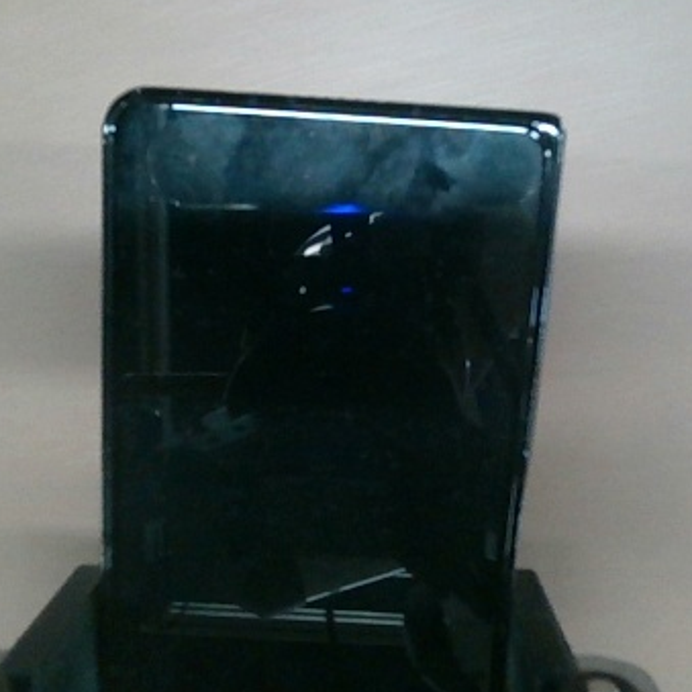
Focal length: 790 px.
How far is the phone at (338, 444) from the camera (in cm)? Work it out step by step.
True size ≈ 6.8 cm
Opposite edges: (104, 442), (526, 446)
Size in the image = √((526 − 104)² + (446 − 442)²) = 422 px
Distance = focal length × true size / size in the image = 790 × 6.8 / 422 = 12.7 cm
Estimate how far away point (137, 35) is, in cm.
16.5
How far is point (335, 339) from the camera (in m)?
0.123
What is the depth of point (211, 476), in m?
0.129
